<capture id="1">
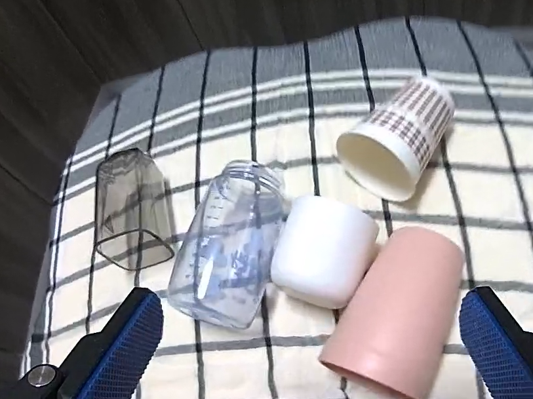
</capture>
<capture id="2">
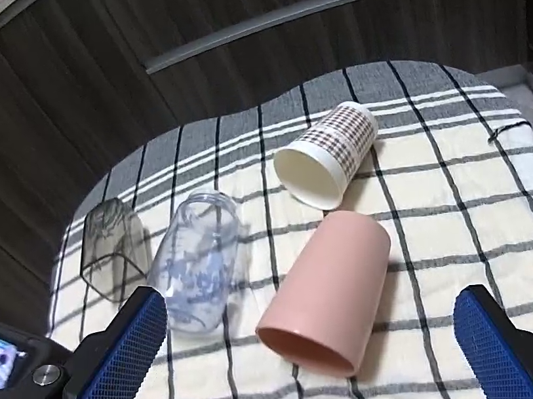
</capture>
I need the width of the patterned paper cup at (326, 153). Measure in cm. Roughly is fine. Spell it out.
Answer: six centimetres
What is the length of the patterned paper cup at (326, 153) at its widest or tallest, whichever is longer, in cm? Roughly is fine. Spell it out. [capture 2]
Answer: eleven centimetres
